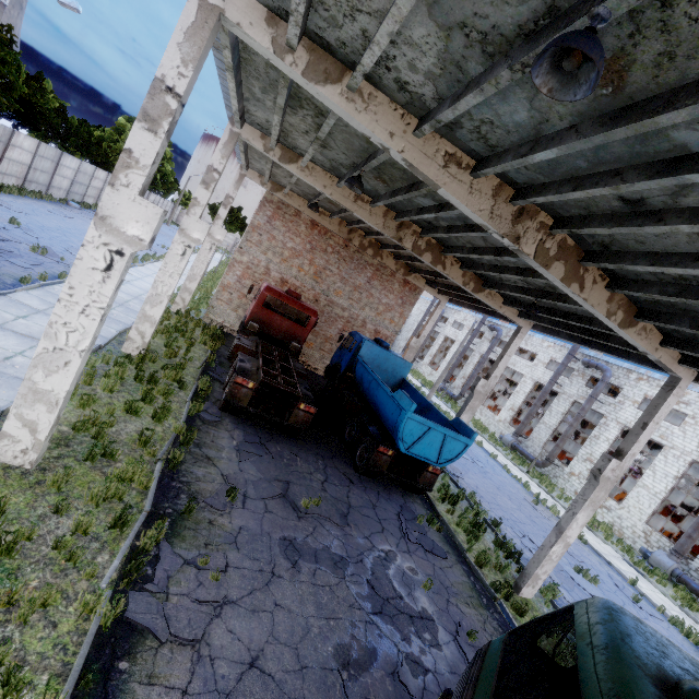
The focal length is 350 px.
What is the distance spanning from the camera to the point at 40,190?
26.3 meters

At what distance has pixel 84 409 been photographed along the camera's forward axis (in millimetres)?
7797

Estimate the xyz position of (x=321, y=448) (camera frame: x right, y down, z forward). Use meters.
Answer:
(-0.98, 3.49, 12.35)

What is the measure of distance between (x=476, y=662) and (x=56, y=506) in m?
6.26

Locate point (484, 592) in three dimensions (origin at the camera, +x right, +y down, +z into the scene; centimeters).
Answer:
(367, 661, 951)

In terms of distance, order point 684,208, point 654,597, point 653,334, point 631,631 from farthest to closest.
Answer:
point 654,597 > point 653,334 > point 684,208 > point 631,631

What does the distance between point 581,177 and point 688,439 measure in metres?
27.2

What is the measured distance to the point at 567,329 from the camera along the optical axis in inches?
482

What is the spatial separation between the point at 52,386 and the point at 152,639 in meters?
4.00

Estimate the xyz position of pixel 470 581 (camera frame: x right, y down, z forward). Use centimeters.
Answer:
(333, 640, 963)

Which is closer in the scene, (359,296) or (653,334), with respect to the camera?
(653,334)

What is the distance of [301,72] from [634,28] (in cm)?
409

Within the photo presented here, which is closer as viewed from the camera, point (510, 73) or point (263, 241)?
point (510, 73)

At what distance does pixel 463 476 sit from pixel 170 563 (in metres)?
15.4

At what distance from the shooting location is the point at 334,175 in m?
11.3

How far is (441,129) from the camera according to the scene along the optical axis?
5836 mm

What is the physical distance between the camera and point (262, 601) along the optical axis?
589 centimetres

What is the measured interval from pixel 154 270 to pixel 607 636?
89.3 feet

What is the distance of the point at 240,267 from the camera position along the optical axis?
18.6m

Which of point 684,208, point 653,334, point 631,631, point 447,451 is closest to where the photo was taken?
point 631,631

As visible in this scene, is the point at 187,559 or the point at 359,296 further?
the point at 359,296

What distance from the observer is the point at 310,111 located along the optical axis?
7559mm

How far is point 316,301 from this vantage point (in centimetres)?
2017
